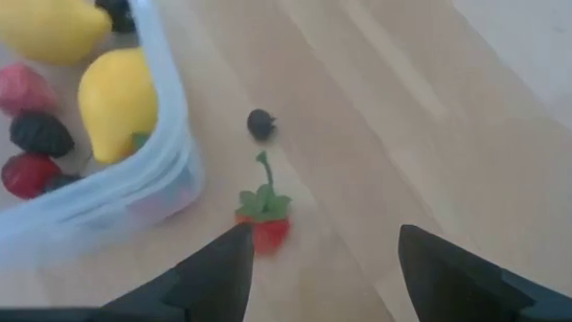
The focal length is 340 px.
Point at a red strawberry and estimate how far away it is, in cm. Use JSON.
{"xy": [30, 168], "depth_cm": 17.0}
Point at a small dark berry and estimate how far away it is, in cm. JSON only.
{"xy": [123, 25], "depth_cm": 20.7}
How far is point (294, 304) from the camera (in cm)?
16.3
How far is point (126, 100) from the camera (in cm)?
16.1
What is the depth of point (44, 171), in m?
0.172
